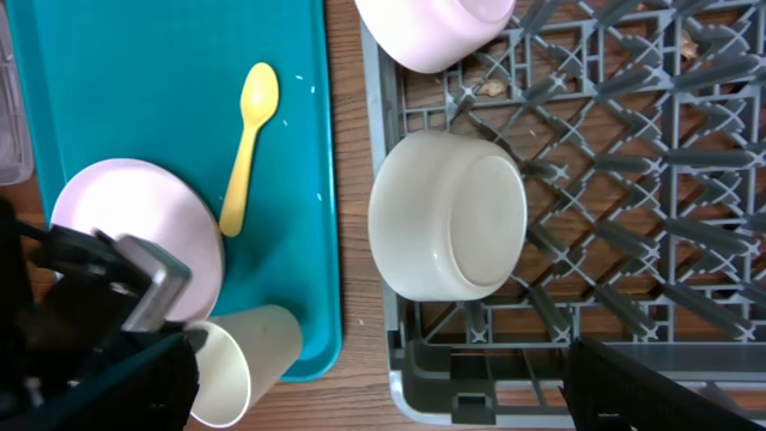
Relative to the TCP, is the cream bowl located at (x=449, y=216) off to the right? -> Yes.
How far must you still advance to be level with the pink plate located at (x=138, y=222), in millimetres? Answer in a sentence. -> The along-axis distance from the fingertips to the pink plate located at (x=138, y=222) works out to 273 millimetres.
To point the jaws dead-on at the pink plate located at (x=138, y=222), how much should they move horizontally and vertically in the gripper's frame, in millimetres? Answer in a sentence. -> To center the pink plate located at (x=138, y=222) on the tool axis, the gripper moves 242 millimetres left and 96 millimetres down.
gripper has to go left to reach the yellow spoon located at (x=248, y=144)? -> Yes.
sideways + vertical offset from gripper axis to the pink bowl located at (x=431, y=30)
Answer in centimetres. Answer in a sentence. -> The alignment correction needed for the pink bowl located at (x=431, y=30) in the end effector's frame is 2.8 centimetres right and 7.4 centimetres up.
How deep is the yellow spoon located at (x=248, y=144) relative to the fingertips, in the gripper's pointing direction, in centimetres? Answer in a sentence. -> The axial distance from the jaws to the yellow spoon located at (x=248, y=144) is 26.7 centimetres.
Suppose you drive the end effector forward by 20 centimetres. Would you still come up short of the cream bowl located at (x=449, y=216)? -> No.
